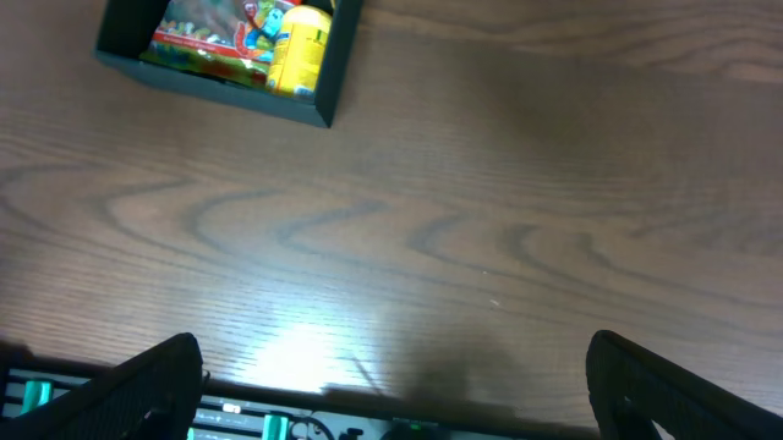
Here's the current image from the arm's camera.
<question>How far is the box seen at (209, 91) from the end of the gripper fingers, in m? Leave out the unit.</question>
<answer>0.370</answer>
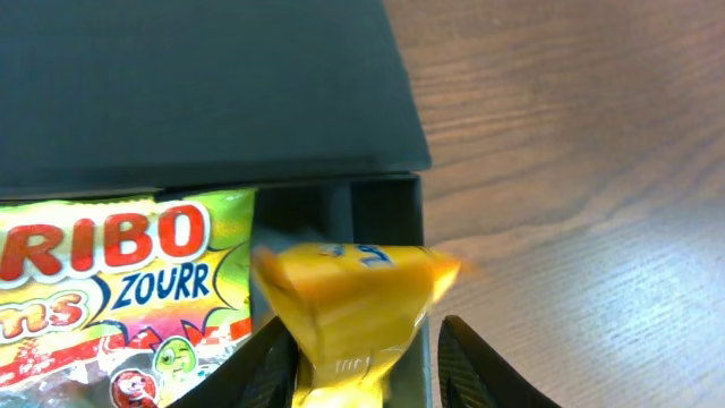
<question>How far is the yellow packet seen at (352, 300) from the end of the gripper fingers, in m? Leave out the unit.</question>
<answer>0.020</answer>
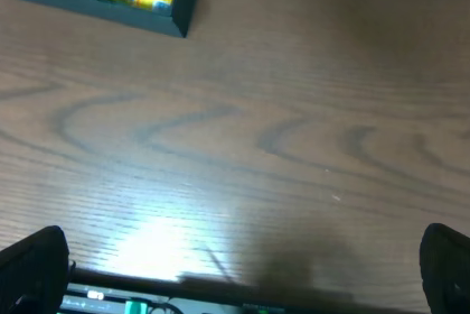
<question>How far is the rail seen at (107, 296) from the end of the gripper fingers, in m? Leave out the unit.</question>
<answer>0.359</answer>
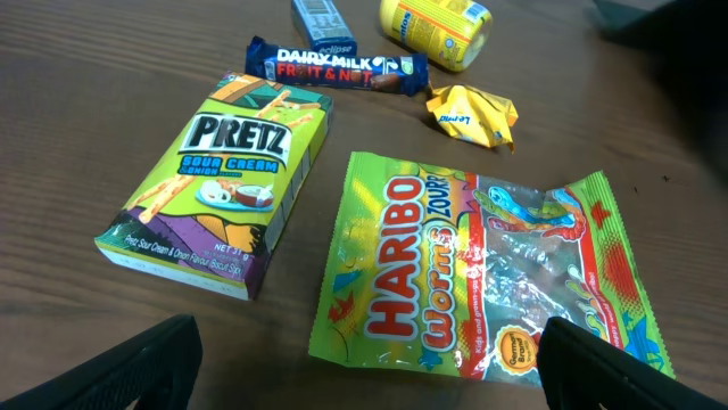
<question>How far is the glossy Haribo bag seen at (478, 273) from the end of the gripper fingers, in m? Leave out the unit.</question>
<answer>0.126</answer>
